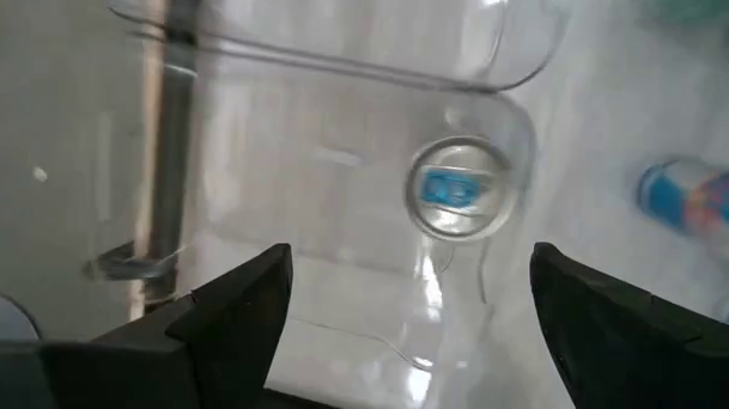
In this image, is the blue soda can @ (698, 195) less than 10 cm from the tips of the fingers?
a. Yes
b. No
b
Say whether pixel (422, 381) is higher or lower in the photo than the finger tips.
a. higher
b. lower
b
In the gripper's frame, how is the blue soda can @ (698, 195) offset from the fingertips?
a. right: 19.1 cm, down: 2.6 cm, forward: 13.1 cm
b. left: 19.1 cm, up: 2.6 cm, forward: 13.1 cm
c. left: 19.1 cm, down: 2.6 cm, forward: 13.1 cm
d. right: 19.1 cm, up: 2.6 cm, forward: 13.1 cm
a
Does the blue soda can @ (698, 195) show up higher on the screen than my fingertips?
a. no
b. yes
b
